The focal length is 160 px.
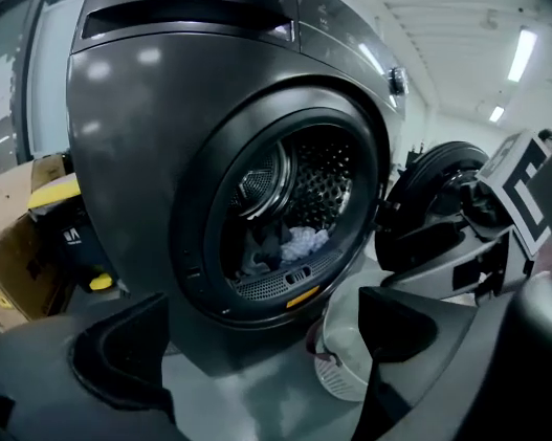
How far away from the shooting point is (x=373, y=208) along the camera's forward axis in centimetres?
37.9

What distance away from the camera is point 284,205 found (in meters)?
0.77

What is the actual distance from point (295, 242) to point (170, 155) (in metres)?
0.45

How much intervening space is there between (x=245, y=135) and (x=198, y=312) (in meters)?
0.24

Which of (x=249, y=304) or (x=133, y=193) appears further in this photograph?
(x=249, y=304)

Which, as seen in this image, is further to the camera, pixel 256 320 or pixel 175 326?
pixel 256 320

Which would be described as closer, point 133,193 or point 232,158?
point 133,193

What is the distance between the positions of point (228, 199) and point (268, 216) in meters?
0.61

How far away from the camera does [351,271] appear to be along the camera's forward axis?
0.47m

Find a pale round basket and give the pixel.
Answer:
(343,357)

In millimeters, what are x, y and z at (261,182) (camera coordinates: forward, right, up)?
(711, -66, 173)

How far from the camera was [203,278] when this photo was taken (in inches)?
7.53

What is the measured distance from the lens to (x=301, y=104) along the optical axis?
15.5 centimetres

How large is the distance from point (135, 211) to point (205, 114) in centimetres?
10.3

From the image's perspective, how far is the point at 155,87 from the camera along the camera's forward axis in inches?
3.01

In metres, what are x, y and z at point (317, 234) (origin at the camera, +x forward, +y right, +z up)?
(0.524, 0.140, -0.046)

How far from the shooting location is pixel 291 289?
1.174ft

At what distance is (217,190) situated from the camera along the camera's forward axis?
15.0 centimetres
